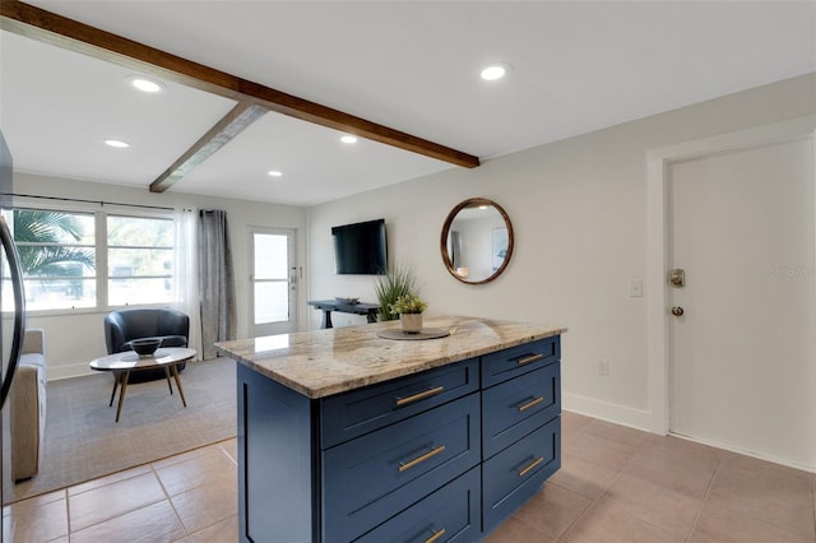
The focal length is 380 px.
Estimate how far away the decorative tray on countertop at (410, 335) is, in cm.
193.1
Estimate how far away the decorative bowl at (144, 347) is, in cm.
326.1
